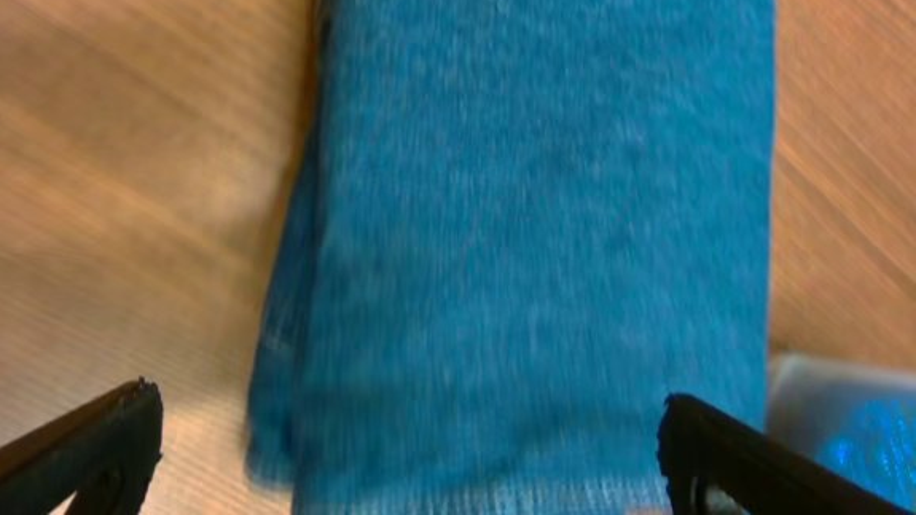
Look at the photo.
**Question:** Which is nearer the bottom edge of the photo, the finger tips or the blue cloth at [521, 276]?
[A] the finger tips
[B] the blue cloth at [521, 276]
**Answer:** [A]

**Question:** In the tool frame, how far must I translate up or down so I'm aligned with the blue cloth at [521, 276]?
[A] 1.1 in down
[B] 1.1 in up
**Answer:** [A]

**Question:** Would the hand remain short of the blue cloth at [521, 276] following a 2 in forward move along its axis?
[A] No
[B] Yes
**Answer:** [B]

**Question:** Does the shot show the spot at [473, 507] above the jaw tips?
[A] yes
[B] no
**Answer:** [B]

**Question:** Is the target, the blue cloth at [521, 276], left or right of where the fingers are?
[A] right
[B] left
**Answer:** [A]

